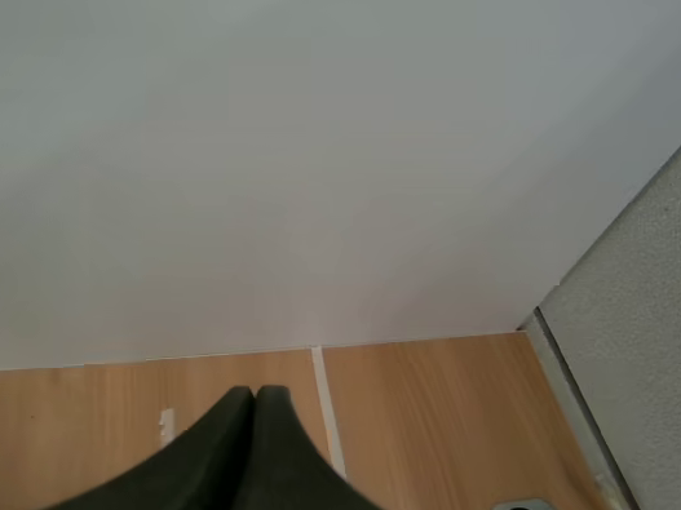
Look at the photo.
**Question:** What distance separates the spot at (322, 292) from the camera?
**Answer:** 0.485 meters.

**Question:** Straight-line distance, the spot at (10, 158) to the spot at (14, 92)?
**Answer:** 0.049 meters.

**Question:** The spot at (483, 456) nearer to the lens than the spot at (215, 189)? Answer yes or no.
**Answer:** No.

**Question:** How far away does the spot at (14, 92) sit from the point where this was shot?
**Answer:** 0.263 meters.

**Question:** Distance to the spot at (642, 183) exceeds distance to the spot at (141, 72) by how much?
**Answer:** 0.176 meters.

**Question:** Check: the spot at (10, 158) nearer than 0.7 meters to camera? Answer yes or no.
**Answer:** Yes.

